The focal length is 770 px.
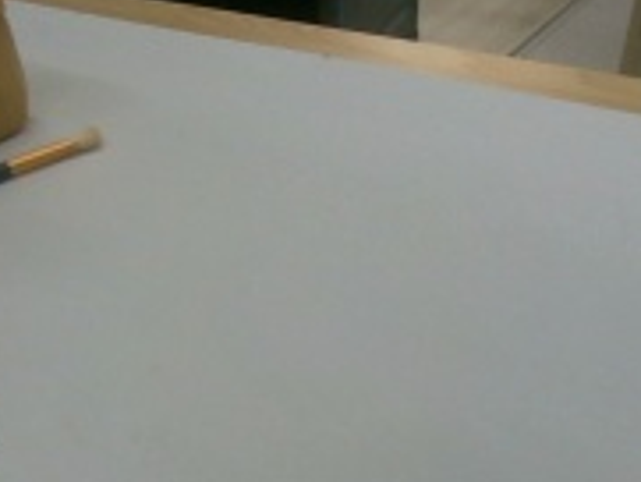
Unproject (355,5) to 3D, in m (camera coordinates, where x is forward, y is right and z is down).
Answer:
(1.784, 0.078, -0.525)

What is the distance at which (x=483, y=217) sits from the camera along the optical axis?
31.8 cm

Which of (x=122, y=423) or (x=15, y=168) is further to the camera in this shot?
(x=15, y=168)

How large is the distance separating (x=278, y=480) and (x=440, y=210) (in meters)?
0.152

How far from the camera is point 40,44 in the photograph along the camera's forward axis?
503 mm

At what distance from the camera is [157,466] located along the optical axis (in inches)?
8.32

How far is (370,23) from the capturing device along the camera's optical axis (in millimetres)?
1911

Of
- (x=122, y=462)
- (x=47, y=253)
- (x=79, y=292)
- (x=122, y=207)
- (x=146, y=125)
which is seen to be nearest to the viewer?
(x=122, y=462)

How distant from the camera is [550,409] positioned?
8.94 inches

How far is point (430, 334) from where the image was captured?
257 mm

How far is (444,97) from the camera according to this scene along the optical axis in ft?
1.373

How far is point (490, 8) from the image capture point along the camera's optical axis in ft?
9.071

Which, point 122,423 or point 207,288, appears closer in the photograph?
point 122,423

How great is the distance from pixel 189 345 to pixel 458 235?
0.117 m

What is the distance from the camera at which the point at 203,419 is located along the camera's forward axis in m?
0.226

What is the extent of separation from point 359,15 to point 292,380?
167.8 centimetres

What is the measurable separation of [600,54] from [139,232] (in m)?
2.320

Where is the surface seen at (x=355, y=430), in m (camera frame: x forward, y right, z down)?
(0.221, 0.010, 0.056)

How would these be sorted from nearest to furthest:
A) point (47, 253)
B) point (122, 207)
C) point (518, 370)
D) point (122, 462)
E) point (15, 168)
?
point (122, 462)
point (518, 370)
point (47, 253)
point (122, 207)
point (15, 168)

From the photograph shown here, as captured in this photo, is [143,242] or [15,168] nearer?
[143,242]

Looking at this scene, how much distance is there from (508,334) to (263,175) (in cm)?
14.4

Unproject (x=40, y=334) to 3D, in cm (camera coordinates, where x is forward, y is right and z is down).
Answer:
(26.1, -9.7, 3.3)
